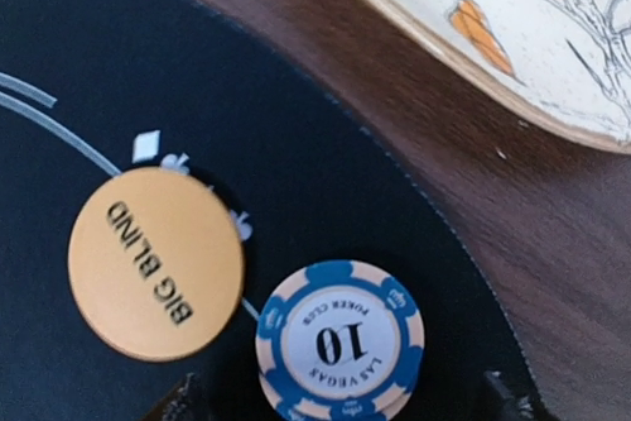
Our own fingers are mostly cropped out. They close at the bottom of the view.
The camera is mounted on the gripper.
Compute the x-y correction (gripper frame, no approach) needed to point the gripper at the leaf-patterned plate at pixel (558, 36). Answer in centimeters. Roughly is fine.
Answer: The gripper should go 6 centimeters to the right and 8 centimeters up.
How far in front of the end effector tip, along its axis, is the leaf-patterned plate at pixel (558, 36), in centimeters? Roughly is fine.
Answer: 5 centimeters in the pointing direction.
